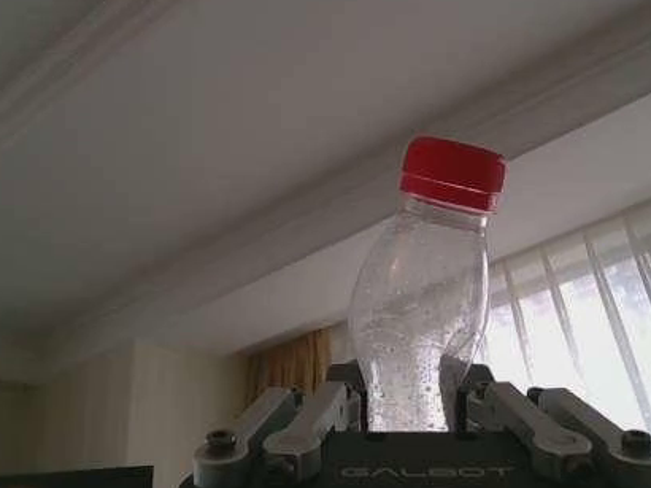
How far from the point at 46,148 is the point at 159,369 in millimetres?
1287

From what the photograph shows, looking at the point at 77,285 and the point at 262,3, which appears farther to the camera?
the point at 77,285

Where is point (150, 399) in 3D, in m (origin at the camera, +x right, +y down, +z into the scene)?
(-0.796, 0.712, 2.914)

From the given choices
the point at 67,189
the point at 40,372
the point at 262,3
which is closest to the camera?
the point at 262,3

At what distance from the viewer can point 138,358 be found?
2.946m

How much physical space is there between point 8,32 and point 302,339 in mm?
1988

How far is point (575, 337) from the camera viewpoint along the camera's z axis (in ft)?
8.282

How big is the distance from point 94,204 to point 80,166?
0.246 metres

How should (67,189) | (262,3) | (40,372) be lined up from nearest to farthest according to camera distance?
(262,3) < (67,189) < (40,372)

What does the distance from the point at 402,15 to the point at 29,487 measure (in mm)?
2159

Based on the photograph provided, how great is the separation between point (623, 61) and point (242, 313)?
6.144 feet

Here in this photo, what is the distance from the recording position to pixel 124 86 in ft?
6.245

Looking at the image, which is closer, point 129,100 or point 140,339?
point 129,100

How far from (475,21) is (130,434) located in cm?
219.6

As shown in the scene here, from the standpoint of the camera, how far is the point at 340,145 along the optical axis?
226.5cm

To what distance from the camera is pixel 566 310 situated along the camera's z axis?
8.485 feet

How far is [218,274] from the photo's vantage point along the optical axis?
8.863ft

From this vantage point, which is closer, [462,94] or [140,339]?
[462,94]

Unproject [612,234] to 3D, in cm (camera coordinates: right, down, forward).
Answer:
(123.3, -4.0, 257.8)

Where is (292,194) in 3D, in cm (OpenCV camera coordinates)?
(-12.7, -19.9, 252.8)

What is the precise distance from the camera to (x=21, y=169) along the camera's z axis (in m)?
2.195

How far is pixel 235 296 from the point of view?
267.7cm

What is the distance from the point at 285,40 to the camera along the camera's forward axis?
71.01 inches
